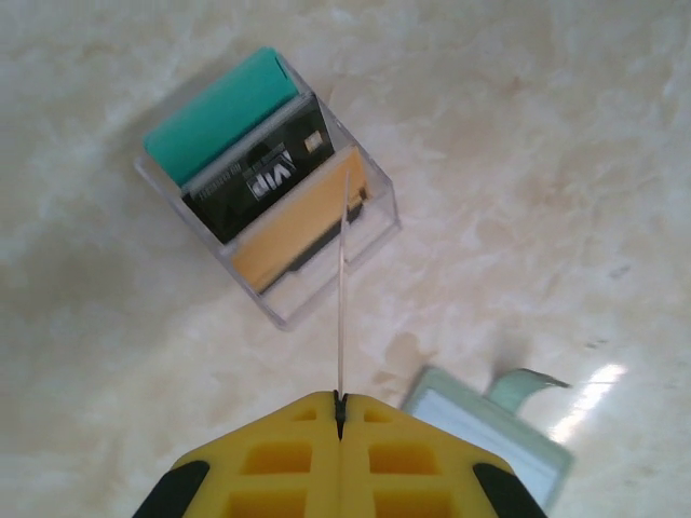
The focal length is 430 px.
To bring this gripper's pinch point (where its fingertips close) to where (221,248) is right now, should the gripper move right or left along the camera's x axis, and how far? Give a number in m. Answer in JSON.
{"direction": "left", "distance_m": 0.064}

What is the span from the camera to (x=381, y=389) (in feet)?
0.874

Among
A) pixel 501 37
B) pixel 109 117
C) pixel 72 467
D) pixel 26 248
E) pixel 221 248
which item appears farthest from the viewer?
pixel 501 37

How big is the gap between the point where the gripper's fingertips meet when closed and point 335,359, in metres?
0.177

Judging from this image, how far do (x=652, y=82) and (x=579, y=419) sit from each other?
0.835 ft

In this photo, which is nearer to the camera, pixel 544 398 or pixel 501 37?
pixel 544 398

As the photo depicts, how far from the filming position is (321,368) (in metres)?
0.268

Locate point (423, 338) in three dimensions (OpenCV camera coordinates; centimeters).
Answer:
(5.5, 4.9, 27.3)

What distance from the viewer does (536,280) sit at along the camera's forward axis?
283mm

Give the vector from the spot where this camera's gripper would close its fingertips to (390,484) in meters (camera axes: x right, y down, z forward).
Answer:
(0.006, -0.004, -0.036)

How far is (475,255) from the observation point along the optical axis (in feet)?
0.936

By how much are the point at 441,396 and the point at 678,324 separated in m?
0.169

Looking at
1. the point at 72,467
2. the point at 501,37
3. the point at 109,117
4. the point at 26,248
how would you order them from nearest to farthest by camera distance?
the point at 72,467 → the point at 26,248 → the point at 109,117 → the point at 501,37

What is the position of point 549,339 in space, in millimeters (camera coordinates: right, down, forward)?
(138, 50, 276)

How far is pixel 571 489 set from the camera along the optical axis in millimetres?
258

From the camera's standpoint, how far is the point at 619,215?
0.294 meters

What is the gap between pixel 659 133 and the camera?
12.13 inches

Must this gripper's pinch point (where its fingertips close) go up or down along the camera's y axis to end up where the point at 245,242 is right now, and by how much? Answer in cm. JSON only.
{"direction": "up", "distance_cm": 4.5}

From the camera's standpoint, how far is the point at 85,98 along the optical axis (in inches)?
11.75

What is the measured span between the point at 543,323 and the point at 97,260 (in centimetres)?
29.6

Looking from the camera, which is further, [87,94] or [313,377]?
[87,94]

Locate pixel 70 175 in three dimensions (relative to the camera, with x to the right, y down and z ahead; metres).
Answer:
(-0.183, -0.060, 0.287)

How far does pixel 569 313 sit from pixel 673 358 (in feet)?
0.240

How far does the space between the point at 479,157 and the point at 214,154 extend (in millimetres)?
182

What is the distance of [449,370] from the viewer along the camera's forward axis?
27.0cm

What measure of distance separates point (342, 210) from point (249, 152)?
0.206 feet
